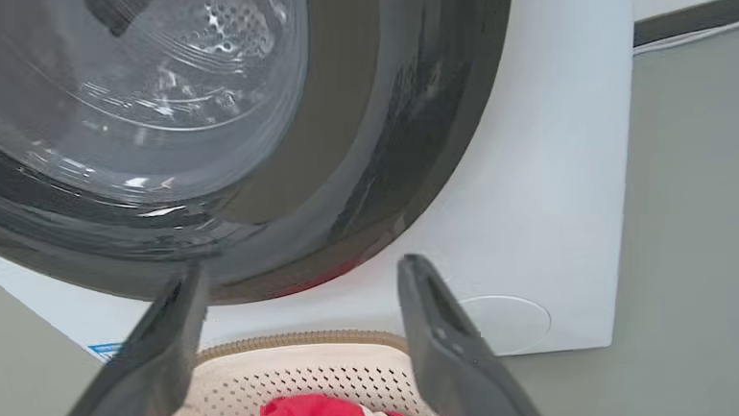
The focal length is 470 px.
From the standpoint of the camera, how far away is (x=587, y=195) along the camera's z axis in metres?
0.34

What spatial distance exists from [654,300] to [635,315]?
0.03 metres

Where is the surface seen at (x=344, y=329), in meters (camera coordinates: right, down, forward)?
(-0.026, 0.122, 0.470)

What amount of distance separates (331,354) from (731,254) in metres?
0.44

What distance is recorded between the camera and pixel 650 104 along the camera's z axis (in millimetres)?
762

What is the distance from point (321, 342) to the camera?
0.46 meters

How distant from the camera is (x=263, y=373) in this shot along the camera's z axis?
49.0 centimetres

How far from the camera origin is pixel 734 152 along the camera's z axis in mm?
642

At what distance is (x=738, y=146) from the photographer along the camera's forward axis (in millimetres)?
646

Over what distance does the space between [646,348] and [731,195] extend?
230 mm

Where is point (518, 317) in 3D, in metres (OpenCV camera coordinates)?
(0.133, 0.100, 0.447)

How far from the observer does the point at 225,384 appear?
502 mm

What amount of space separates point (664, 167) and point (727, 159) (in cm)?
6.5

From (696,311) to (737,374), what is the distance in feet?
0.23

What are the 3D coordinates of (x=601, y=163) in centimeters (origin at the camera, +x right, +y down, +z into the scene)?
(14.5, -2.8, 32.5)

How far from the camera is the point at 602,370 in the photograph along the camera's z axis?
498mm

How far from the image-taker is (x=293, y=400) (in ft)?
1.61

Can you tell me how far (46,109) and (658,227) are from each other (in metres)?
0.65
